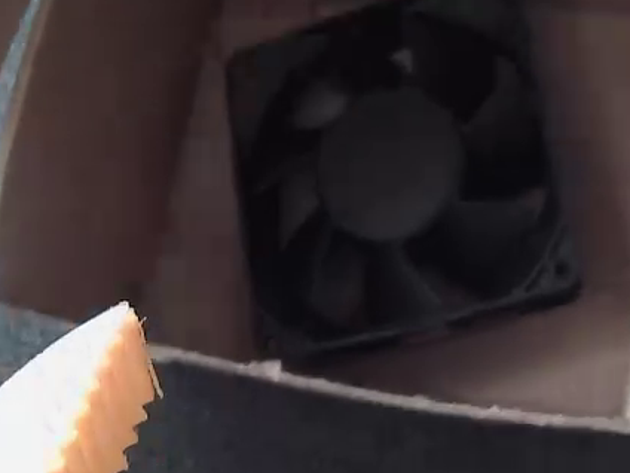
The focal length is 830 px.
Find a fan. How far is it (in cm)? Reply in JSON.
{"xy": [401, 204], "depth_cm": 24.4}
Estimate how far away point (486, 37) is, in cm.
25.6
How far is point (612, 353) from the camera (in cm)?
24.1
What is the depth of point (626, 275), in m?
0.25
